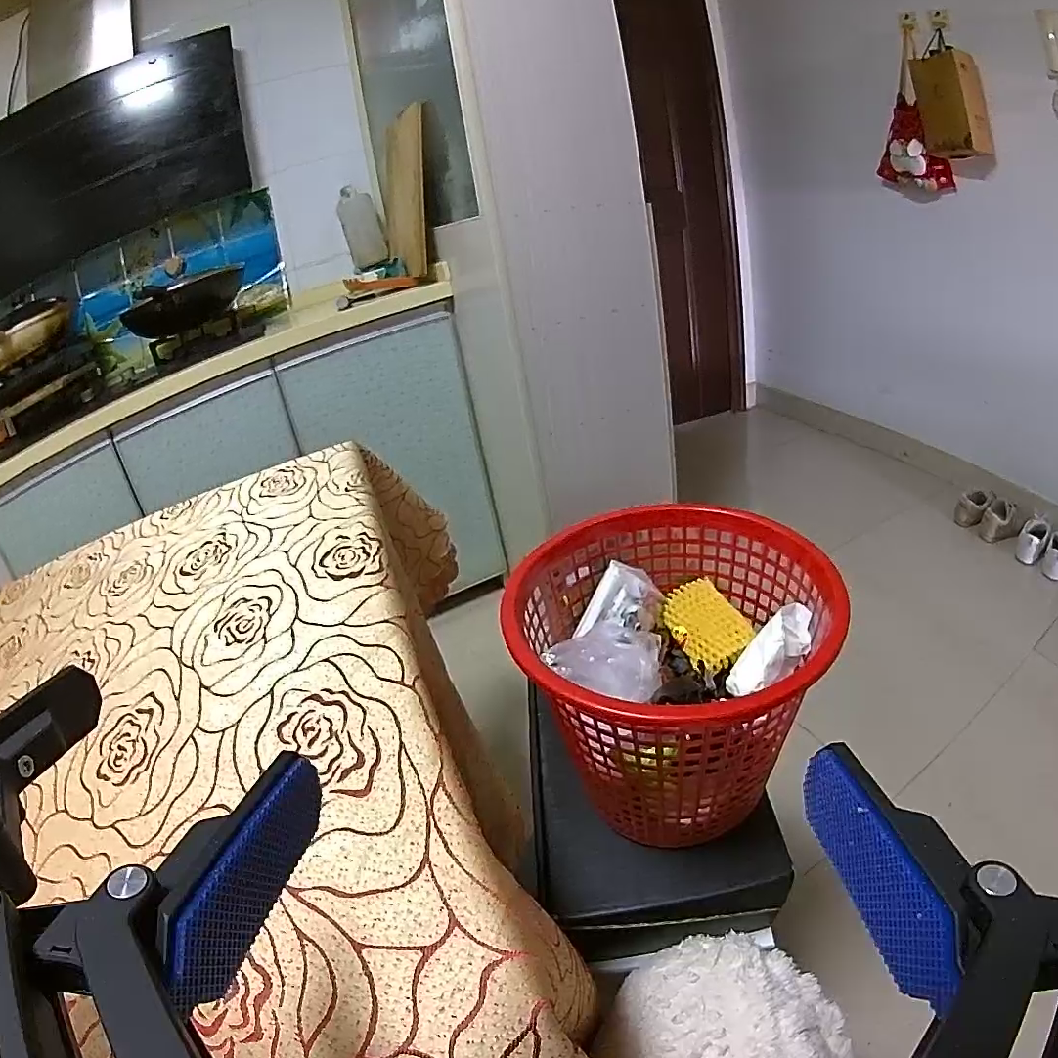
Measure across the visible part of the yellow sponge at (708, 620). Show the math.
Real size ~ 4.7 cm
Edges: (680, 647), (728, 602)
Size in pixels = sqrt((728 - 680)**2 + (647 - 602)**2) = 66 px
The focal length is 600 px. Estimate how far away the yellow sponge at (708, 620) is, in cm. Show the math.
Depth = focal length * real size / size in pixels = 600 * 4.7 / 66 = 42.7 cm
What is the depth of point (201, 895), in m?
0.06
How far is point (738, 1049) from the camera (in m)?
0.22
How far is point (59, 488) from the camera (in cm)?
86.8
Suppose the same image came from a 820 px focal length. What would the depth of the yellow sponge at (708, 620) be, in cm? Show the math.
Depth = focal length * real size / size in pixels = 820 * 4.7 / 66 = 58.4 cm
